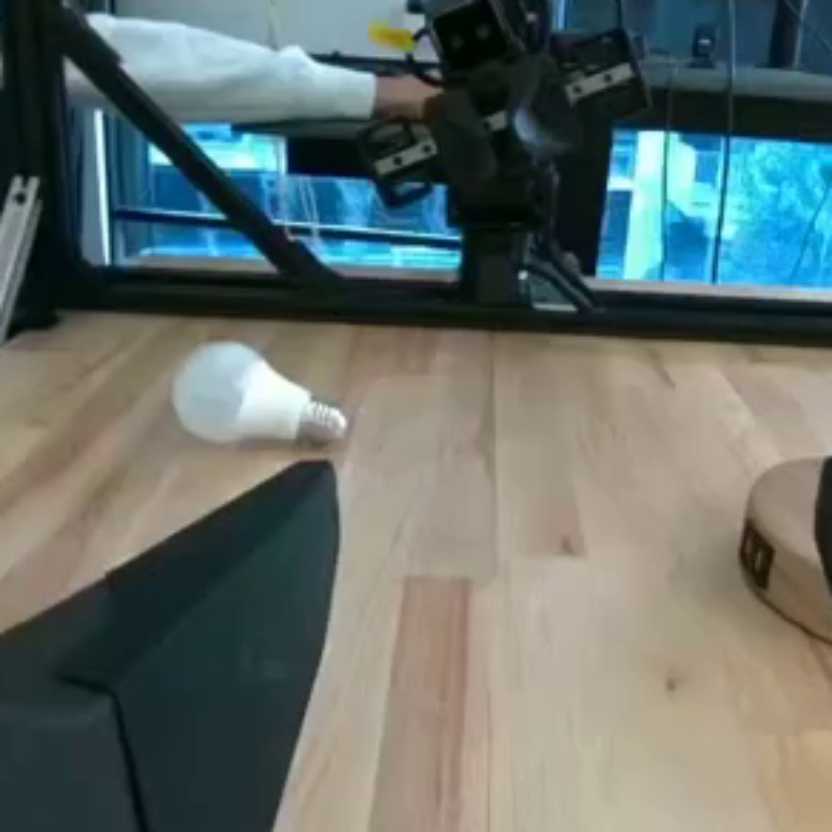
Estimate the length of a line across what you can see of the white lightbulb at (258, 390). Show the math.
Real span ≈ 4.8 cm
Edge pixels: (257, 353), (260, 436)
Span in pixels = √((260 - 257)² + (436 - 353)²) = 83 px
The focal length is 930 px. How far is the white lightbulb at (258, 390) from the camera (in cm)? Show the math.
Depth = focal length · real span / span in pixels = 930 · 4.8 / 83 = 53.8 cm
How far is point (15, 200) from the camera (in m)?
0.708
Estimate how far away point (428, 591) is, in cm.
41.4
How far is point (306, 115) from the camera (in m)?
0.754
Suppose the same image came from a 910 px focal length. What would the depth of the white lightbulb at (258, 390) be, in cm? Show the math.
Depth = focal length · real span / span in pixels = 910 · 4.8 / 83 = 52.6 cm
